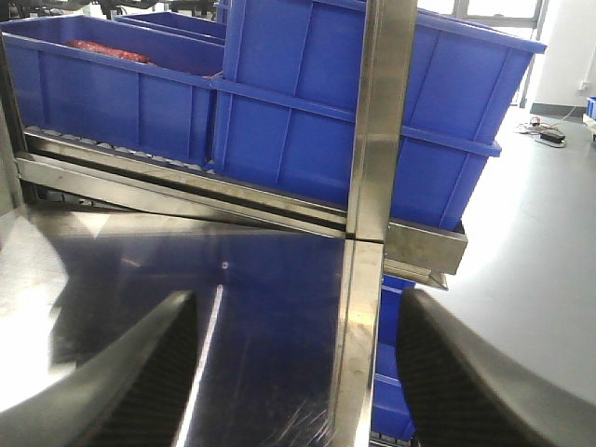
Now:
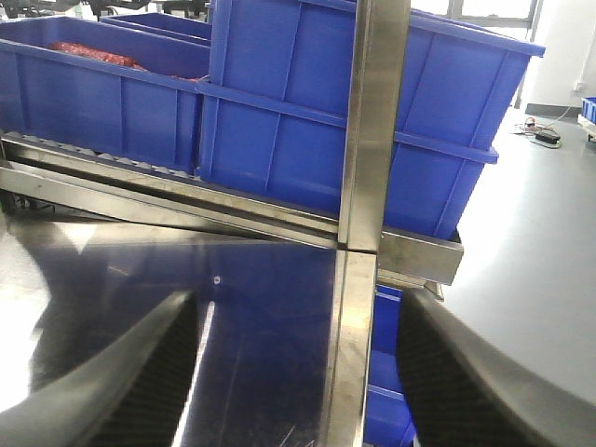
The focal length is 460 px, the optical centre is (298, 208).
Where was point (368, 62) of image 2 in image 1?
[376, 59]
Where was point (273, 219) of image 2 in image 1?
[284, 210]
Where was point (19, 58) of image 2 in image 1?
[40, 55]
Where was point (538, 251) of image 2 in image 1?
[542, 249]
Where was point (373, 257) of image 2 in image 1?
[381, 246]
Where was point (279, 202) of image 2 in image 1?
[290, 194]
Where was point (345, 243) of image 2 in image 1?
[353, 233]
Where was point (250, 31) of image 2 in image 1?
[264, 29]
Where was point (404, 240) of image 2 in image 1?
[410, 231]
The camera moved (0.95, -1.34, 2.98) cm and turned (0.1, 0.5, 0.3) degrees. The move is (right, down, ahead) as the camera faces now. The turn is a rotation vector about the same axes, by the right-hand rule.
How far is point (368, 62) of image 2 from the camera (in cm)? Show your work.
In image 1: (376, 59)
Lens distortion: small
Without the rotation = (376, 59) rotated by (-0.1, -0.5, -0.3) degrees = (371, 60)
Disparity in x = 371 − 368 = 3 px, too small to triangulate
Estimated depth ≈ 58.5 cm
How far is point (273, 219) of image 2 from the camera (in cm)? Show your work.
In image 1: (284, 210)
Lens distortion: small
Without the rotation = (284, 210) rotated by (-0.1, -0.5, -0.3) degrees = (280, 211)
Disparity in y = 211 − 219 = -8 px, too small to triangulate
Estimated depth ≈ 76.0 cm
